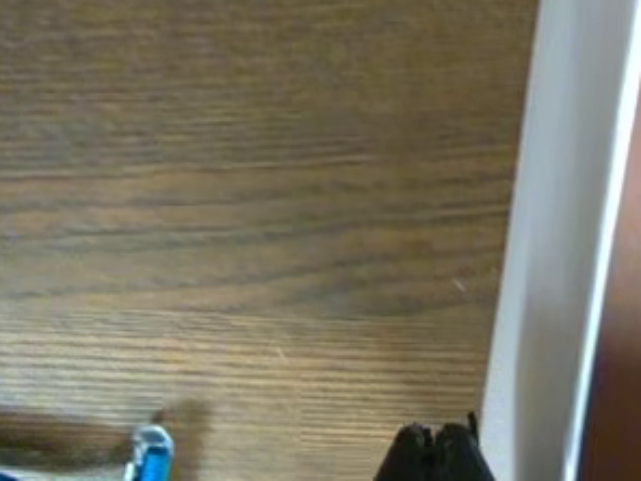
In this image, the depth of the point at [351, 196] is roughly 16.6 cm.
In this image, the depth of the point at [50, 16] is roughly 17.4 cm.
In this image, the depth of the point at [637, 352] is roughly 15.9 cm.
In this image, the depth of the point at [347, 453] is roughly 17.5 cm.
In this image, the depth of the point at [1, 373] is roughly 18.8 cm.
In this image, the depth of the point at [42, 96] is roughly 17.6 cm.
